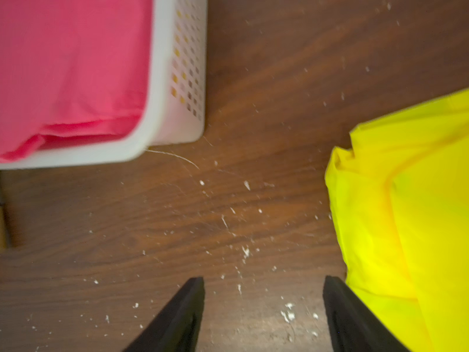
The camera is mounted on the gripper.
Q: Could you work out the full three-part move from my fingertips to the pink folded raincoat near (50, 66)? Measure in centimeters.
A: Move 17.3 cm to the left, 9.1 cm up and 12.2 cm forward.
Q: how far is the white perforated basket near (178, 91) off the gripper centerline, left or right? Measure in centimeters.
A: It comes to 6.7 cm to the left.
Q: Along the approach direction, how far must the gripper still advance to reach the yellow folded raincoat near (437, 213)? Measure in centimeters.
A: It's 5.1 cm.
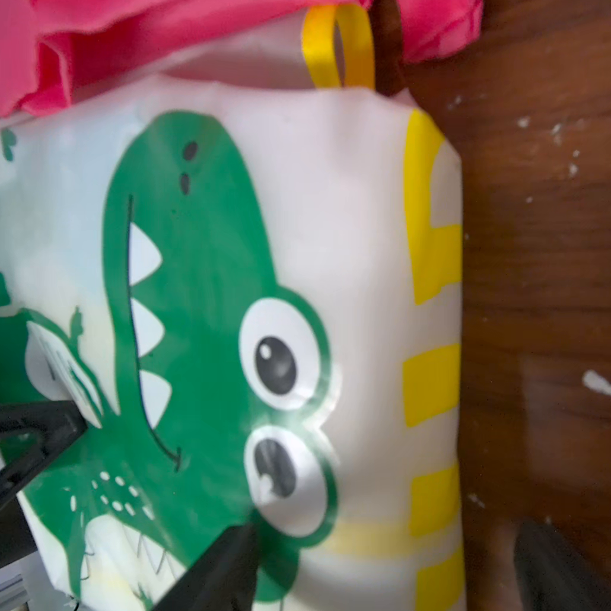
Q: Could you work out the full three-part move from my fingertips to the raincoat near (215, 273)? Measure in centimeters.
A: Move 3.7 cm to the left, 5.7 cm up and 2.1 cm forward.
